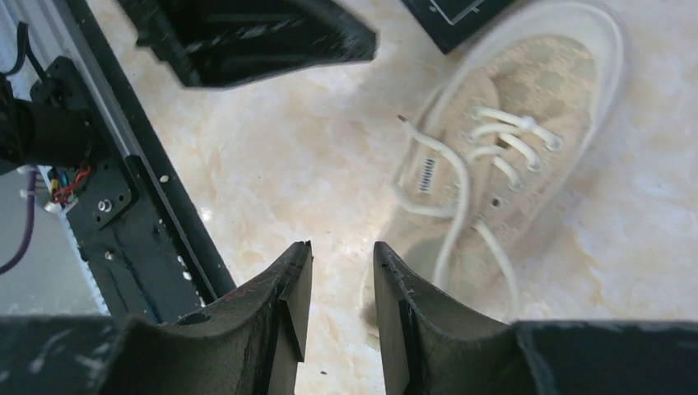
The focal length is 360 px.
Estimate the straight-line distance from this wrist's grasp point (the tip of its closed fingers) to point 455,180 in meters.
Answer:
0.094

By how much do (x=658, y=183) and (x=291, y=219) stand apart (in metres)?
0.267

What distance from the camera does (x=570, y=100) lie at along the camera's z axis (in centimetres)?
20.4

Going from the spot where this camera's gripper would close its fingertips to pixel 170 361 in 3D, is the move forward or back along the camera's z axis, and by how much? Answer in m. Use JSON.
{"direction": "back", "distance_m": 0.108}

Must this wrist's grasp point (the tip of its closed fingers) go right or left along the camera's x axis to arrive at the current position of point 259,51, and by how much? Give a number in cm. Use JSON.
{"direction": "left", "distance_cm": 3.5}

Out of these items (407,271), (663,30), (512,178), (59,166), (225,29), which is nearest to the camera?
(407,271)

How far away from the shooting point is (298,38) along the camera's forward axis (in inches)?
5.91

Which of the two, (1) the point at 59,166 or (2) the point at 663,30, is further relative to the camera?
(1) the point at 59,166

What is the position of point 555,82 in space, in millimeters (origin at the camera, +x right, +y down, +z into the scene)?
(123, -70, 210)

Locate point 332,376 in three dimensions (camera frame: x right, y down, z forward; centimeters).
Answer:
(-1.4, 15.1, 30.4)

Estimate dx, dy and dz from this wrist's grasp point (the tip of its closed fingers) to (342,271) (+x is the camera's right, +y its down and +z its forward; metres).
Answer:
(-0.001, 0.039, 0.151)

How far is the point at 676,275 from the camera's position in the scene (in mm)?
225

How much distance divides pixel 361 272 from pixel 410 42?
7.43 inches

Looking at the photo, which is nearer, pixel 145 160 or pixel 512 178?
pixel 512 178

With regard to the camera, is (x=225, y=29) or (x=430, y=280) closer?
(x=225, y=29)

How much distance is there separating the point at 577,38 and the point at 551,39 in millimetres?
13

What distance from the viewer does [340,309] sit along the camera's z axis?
0.301 meters

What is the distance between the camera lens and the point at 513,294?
0.762 ft

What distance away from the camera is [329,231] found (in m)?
0.304

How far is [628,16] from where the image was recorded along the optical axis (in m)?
0.232

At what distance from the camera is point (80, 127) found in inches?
14.62

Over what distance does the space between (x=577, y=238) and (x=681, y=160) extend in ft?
0.253

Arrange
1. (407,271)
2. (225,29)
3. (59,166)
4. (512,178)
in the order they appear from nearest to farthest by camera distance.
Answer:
(407,271)
(225,29)
(512,178)
(59,166)

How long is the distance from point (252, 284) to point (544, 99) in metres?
0.203

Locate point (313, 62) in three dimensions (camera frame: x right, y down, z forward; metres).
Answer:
(-0.016, -0.062, 0.161)

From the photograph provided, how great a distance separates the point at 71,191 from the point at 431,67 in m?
0.405

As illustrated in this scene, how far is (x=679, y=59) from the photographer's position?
223 millimetres
